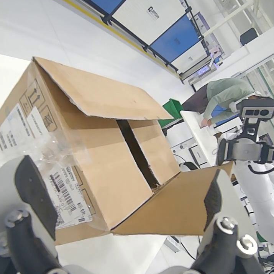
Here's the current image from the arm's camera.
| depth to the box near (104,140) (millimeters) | 260 |
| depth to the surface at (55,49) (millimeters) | 1694 |
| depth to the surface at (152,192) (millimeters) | 305 |
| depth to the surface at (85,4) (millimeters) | 2642 |
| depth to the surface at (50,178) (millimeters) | 226 |
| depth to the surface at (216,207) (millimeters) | 102 |
